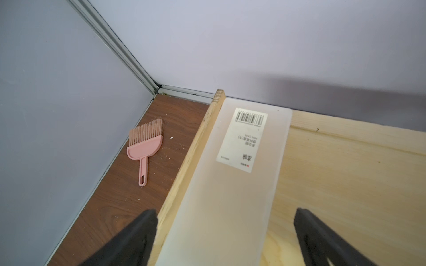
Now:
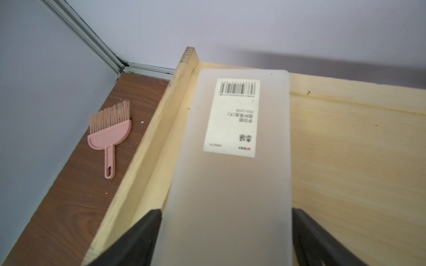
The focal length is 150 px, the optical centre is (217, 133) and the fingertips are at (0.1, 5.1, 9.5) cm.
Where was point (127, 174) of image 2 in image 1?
[175, 181]
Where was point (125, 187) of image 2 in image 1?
[175, 190]
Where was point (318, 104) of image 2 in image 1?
[326, 139]
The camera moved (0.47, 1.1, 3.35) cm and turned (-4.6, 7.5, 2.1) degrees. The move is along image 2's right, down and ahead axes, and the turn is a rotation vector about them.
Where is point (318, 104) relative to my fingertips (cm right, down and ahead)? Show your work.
In image 1: (326, 139)
Lens distortion: small, but non-square pixels can throw off triangulation
Depth ≈ 12.4 cm
Right of the camera = (x − centre x) × depth ÷ focal length = (318 − 217) × 12.4 ÷ 150 = 8.3 cm
Down from the camera = (y − centre y) × depth ÷ focal length = (104 − 133) × 12.4 ÷ 150 = -2.4 cm
Offset = (right, down, depth) − fingertips = (8.3, -2.4, 12.4) − (0.1, 5.1, 9.5) = (8.2, -7.5, 2.9) cm
Is that point where the fingertips would close? no
